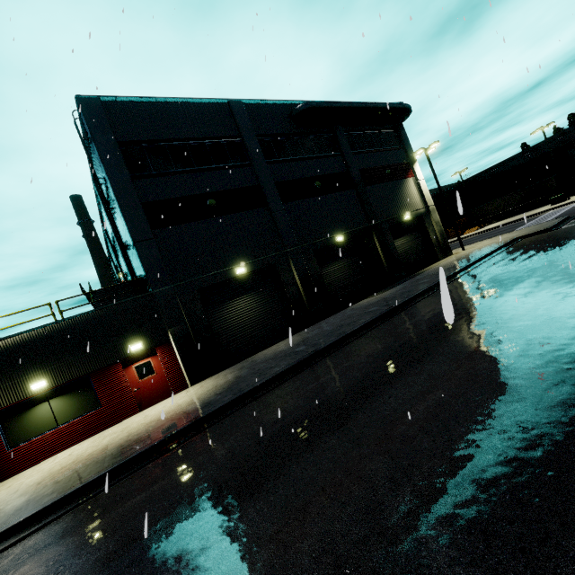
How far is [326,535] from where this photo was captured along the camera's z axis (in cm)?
361

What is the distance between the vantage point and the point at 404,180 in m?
25.4

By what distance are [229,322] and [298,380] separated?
23.7 ft

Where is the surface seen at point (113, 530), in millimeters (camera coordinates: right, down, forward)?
(-3271, 4573, 5410)

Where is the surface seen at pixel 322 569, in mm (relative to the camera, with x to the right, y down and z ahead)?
(388, 3159, 3225)

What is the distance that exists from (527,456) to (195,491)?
5550 mm

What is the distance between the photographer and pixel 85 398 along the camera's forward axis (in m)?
12.1

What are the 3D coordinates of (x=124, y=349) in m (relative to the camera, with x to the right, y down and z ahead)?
(-7.35, 2.77, 12.95)

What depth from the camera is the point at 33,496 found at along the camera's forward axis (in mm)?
7844

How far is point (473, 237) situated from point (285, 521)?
45.3 m

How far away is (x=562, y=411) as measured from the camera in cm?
410

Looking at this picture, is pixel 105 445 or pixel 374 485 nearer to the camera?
pixel 374 485

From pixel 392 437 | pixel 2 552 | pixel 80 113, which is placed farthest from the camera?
pixel 80 113

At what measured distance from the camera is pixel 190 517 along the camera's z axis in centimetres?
495

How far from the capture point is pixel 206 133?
16875mm

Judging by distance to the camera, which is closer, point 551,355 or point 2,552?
point 551,355

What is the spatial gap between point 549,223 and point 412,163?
11.6 meters

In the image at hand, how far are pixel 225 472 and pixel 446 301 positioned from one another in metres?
6.49

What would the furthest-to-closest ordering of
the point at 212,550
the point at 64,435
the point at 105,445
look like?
1. the point at 64,435
2. the point at 105,445
3. the point at 212,550

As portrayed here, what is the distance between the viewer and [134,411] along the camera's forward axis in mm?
12703

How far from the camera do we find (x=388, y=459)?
4.49 metres

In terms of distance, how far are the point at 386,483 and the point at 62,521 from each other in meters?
7.34
